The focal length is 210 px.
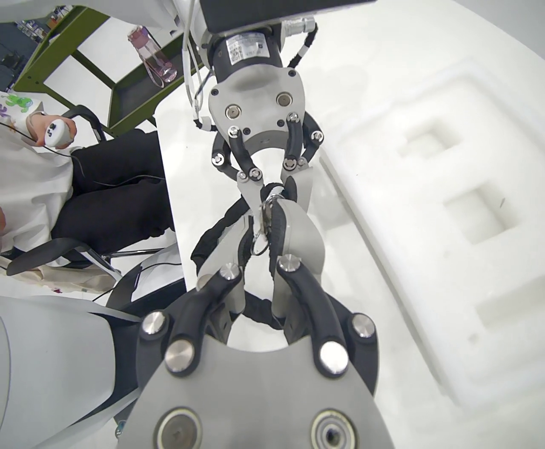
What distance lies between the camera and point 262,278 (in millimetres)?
278

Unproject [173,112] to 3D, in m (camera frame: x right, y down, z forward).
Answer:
(-0.215, -0.248, 0.476)

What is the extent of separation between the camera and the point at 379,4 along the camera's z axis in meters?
0.322

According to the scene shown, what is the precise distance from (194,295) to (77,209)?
0.688m

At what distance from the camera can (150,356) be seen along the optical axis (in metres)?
0.062

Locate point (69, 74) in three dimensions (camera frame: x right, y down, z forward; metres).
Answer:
(-2.586, -1.914, 2.490)

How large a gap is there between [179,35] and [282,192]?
1138 millimetres

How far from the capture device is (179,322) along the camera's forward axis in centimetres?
6.7

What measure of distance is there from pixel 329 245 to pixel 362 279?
0.054 metres

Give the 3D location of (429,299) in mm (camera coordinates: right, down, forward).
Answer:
(151, 75, 174)

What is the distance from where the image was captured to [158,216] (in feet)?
1.791

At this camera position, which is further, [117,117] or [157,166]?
[117,117]

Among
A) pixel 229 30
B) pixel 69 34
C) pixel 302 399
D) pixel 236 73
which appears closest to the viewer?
pixel 302 399

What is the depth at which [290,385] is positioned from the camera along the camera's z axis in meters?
0.052

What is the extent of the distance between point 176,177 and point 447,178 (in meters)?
0.422

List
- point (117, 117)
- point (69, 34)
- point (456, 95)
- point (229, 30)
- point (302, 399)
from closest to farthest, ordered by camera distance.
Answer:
point (302, 399) → point (229, 30) → point (456, 95) → point (69, 34) → point (117, 117)

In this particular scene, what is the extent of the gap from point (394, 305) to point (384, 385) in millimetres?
82

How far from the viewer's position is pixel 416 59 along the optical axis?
0.881ft

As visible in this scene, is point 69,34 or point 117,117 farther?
point 117,117

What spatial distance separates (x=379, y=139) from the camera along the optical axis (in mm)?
231

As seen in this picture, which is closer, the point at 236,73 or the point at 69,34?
the point at 236,73

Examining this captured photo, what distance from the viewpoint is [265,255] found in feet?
0.937
